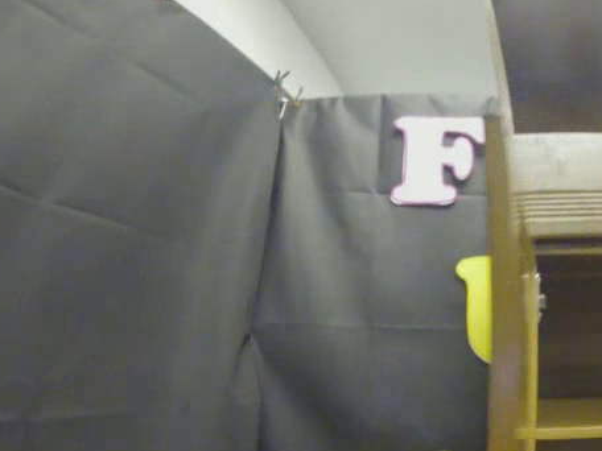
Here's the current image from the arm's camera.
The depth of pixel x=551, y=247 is 19.9 cm.
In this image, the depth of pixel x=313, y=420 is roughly 44.7 cm.
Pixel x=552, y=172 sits 20.9 cm from the camera.
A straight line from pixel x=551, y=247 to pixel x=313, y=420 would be 37.2 cm long.
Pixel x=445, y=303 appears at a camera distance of 47.8 cm.
